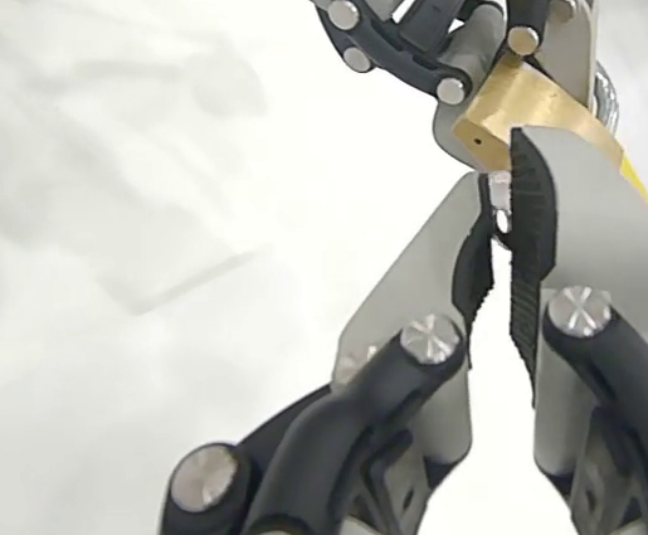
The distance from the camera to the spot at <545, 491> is 37.5 centimeters.
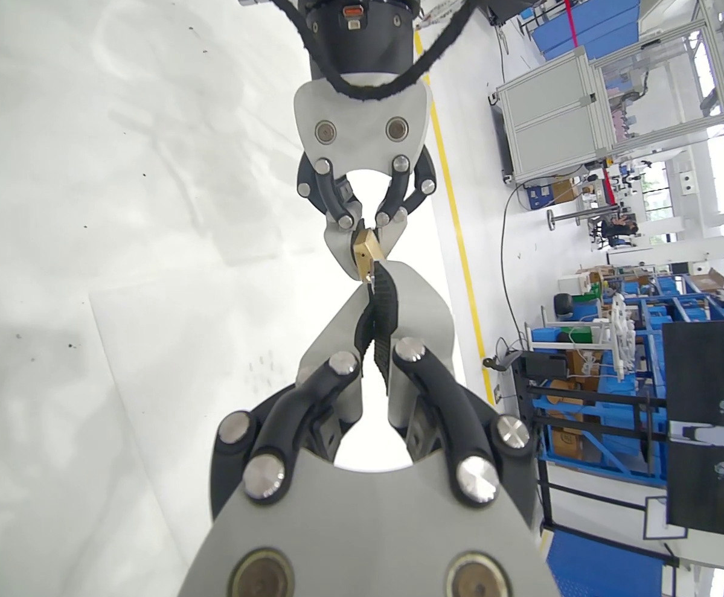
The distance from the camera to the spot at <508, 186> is 293.6 centimeters.
